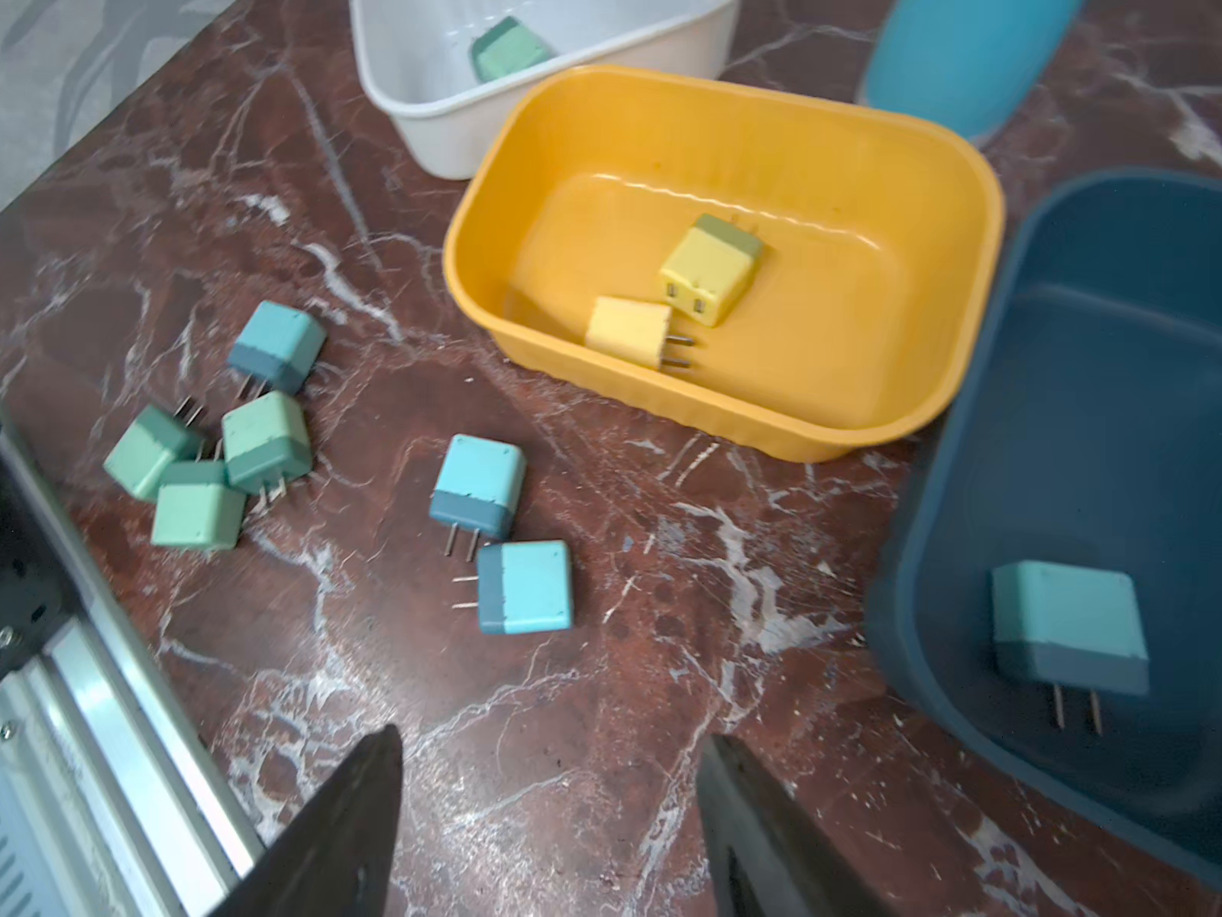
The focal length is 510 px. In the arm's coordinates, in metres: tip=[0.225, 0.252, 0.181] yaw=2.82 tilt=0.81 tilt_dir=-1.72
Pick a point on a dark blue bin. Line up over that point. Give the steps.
Dark blue bin: pixel (1115, 450)
Where the gripper would land: (610, 691)
Gap right in the image ≈ 0.245 m
Gap up in the image ≈ 0.104 m
Image right, in the arm's axes = (cos(yaw), sin(yaw)) = (cos(2.82), sin(2.82)) = (-0.949, 0.316)
Image up, in the arm's axes = (-sin(yaw), cos(yaw)) = (-0.316, -0.949)
Move = gap right · image right + gap up · image up = 0.245 · (-0.949, 0.316) + 0.104 · (-0.316, -0.949) = (-0.265, -0.021) m
Target = tip + move = (0.225, 0.252) + (-0.265, -0.021) = (-0.040, 0.231) m
Length of the move = √((-0.265)² + (-0.021)²) = 0.266 m
Already lined up (within 0.02 m)? 0.266 ≥ 0.02, so no
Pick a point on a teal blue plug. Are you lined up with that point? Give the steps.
Teal blue plug: pixel (525, 575)
Where the gripper would land: (610, 691)
Gap right in the image ≈ -0.038 m
Gap up in the image ≈ 0.051 m
Image right, in the arm's axes = (cos(yaw), sin(yaw)) = (cos(2.82), sin(2.82)) = (-0.949, 0.316)
Image up, in the arm's axes = (-sin(yaw), cos(yaw)) = (-0.316, -0.949)
Move = gap right · image right + gap up · image up = -0.038 · (-0.949, 0.316) + 0.051 · (-0.316, -0.949) = (0.020, -0.060) m
Target = tip + move = (0.225, 0.252) + (0.020, -0.060) = (0.245, 0.192) m
Length of the move = √(0.020² + (-0.060)²) = 0.063 m
Lined up (within 0.02 m)? 0.063 ≥ 0.02, so no
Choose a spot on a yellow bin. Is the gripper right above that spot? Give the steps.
Yellow bin: pixel (830, 367)
Where the gripper would land: (610, 691)
Gap right in the image ≈ 0.126 m
Gap up in the image ≈ 0.155 m
Image right, in the arm's axes = (cos(yaw), sin(yaw)) = (cos(2.82), sin(2.82)) = (-0.949, 0.316)
Image up, in the arm's axes = (-sin(yaw), cos(yaw)) = (-0.316, -0.949)
Move = gap right · image right + gap up · image up = 0.126 · (-0.949, 0.316) + 0.155 · (-0.316, -0.949) = (-0.169, -0.107) m
Target = tip + move = (0.225, 0.252) + (-0.169, -0.107) = (0.056, 0.145) m
Length of the move = √((-0.169)² + (-0.107)²) = 0.200 m
Lined up (within 0.02 m)? 0.200 ≥ 0.02, so no
